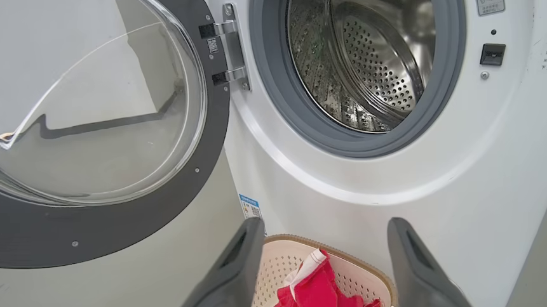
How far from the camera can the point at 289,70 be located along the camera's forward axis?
60.2cm

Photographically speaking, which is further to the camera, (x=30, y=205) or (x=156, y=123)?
(x=156, y=123)

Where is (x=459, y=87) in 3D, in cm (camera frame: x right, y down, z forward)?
(21.8, -7.9, 35.7)

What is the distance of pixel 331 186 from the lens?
560mm

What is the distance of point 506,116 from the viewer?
12.54 inches

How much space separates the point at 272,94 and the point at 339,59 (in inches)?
14.18

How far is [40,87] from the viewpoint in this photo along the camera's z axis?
411 millimetres

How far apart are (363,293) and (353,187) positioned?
19.1 centimetres

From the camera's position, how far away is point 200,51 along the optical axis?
1.755ft

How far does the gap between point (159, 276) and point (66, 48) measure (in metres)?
0.552

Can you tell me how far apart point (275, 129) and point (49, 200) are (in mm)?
356

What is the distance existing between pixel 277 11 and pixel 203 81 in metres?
0.165

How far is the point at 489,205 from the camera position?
35.9 cm

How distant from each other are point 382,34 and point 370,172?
1.360 feet

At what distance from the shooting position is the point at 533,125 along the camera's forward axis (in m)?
0.300

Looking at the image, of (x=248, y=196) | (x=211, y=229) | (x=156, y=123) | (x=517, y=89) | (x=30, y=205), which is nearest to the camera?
(x=517, y=89)

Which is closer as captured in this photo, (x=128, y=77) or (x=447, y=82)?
(x=447, y=82)

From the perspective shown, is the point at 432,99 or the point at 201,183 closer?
the point at 432,99

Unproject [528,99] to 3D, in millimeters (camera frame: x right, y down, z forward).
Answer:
(259, -58, 297)

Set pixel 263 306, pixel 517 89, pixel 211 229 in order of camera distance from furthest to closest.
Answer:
pixel 211 229, pixel 263 306, pixel 517 89

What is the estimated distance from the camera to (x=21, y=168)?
0.409m

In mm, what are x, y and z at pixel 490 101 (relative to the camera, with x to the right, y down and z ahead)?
(245, -62, 338)

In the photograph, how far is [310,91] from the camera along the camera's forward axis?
0.631 m
